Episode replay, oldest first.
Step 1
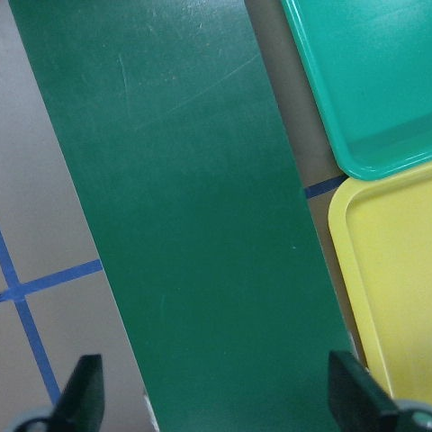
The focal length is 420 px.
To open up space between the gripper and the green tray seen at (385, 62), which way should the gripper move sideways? left
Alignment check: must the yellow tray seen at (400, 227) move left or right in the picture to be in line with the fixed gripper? left
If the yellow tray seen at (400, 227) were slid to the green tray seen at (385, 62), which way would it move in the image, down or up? up
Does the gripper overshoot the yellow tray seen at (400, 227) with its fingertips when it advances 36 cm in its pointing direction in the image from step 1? yes
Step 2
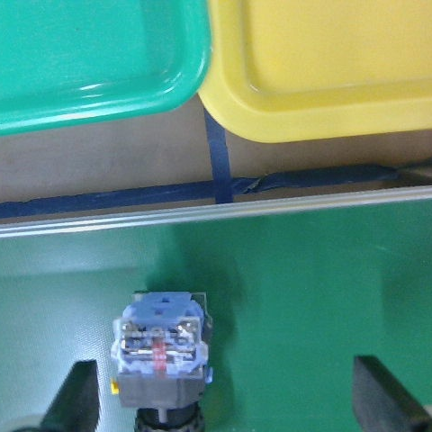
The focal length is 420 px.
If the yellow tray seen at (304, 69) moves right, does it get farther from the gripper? yes
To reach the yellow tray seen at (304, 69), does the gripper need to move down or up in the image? up
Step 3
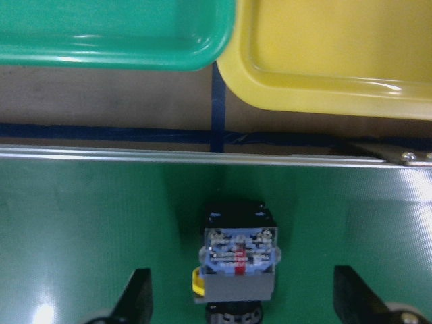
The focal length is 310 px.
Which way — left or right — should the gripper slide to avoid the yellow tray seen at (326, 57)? left
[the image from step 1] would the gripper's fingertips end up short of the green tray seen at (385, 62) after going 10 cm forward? yes
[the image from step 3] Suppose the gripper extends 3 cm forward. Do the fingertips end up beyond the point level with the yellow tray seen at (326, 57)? no
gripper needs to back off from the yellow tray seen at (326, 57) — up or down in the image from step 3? down
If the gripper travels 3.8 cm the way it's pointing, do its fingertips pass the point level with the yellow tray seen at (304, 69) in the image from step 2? no
